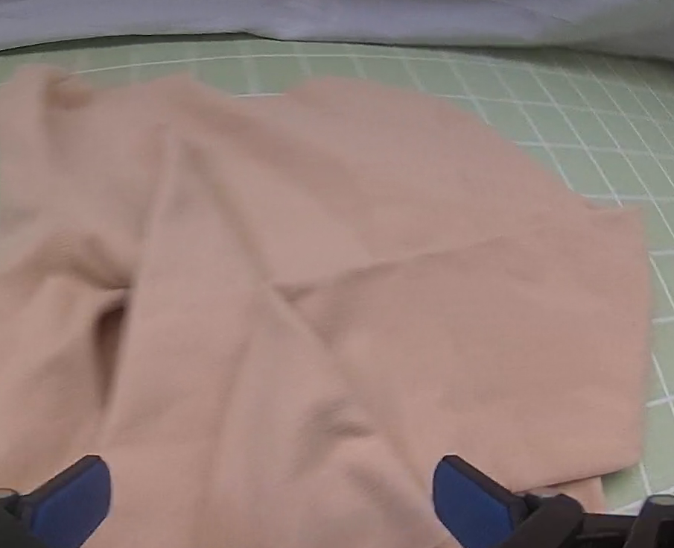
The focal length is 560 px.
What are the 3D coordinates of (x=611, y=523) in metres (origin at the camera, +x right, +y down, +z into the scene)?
(0.052, 0.044, 0.086)

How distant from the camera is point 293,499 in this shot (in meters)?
0.195

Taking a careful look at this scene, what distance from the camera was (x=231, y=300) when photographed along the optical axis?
21.7cm

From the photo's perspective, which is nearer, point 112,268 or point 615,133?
point 112,268

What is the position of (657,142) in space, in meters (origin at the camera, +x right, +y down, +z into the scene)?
(0.275, -0.116, 0.408)

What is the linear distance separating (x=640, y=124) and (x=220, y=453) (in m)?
0.426

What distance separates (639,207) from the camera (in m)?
0.346

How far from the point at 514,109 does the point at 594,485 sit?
26.7 centimetres

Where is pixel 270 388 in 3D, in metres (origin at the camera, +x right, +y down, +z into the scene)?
(-0.025, 0.043, 0.206)

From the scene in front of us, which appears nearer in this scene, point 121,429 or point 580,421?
point 121,429

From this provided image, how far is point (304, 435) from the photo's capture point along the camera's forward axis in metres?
0.203

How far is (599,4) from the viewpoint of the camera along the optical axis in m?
0.389

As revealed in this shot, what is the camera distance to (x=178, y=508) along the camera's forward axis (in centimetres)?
18.6

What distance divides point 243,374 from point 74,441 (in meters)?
0.069

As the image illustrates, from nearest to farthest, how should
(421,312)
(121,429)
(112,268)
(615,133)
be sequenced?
(121,429) → (112,268) → (421,312) → (615,133)

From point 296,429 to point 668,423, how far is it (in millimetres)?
201

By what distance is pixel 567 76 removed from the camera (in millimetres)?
435

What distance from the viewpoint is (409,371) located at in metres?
0.243

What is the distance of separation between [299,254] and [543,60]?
320mm

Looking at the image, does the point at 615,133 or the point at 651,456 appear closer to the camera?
the point at 651,456

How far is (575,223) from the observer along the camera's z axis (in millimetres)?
321

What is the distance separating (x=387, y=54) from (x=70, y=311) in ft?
0.987

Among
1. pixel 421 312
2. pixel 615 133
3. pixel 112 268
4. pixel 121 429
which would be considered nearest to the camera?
pixel 121 429
